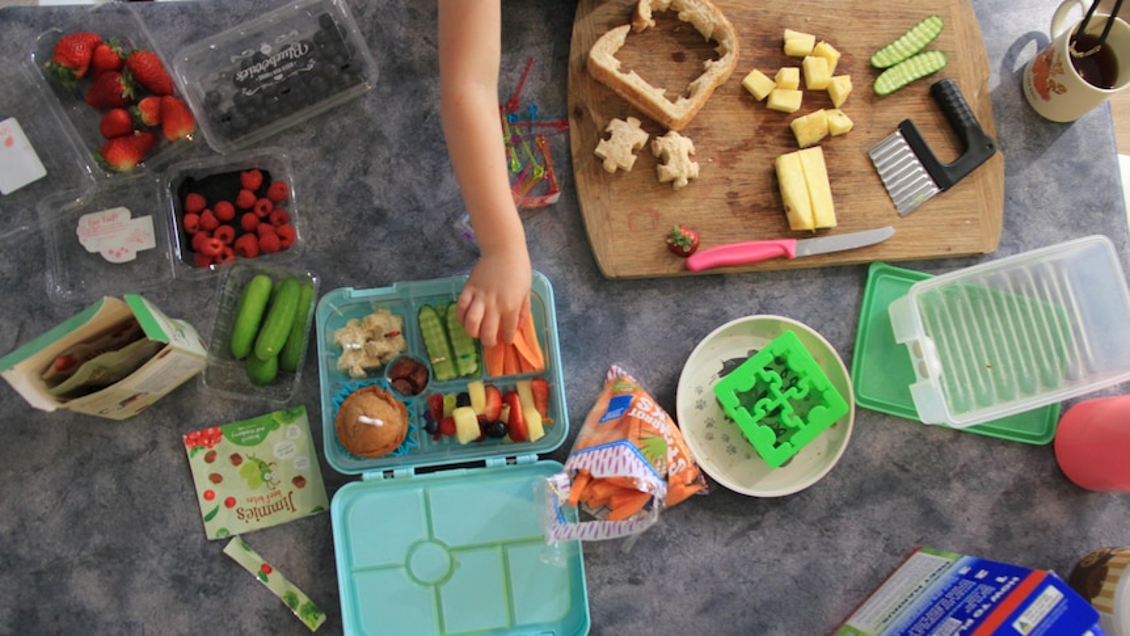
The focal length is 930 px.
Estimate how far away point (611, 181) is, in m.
0.95
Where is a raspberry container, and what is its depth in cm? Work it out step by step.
Pixel: (230, 190)
Edge pixels: (168, 220), (295, 198)
Apparent size = sqrt((295 - 168)^2 + (220 - 198)^2) = 129 px
Physical size: about 13.1 cm
Depth = focal length * physical size / apparent size = 930 * 13.1 / 129 = 94.4 cm
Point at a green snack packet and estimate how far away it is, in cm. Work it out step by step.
Pixel: (256, 472)
Edge pixels: (197, 488), (316, 457)
Apparent size = sqrt((316 - 197)^2 + (488 - 457)^2) = 123 px
Physical size: about 12.1 cm
Depth = focal length * physical size / apparent size = 930 * 12.1 / 123 = 91.5 cm
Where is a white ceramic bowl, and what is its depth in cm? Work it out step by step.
Pixel: (729, 437)
Edge pixels: (719, 327), (792, 493)
Apparent size = sqrt((792 - 719)^2 + (493 - 327)^2) = 181 px
Physical size: about 18.1 cm
Depth = focal length * physical size / apparent size = 930 * 18.1 / 181 = 93.0 cm
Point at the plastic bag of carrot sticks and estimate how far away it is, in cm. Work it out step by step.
Pixel: (620, 467)
Edge pixels: (570, 539), (660, 405)
Apparent size = sqrt((660 - 570)^2 + (539 - 405)^2) = 161 px
Physical size: about 14.6 cm
Depth = focal length * physical size / apparent size = 930 * 14.6 / 161 = 84.3 cm
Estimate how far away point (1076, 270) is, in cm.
89.8
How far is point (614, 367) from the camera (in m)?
0.93
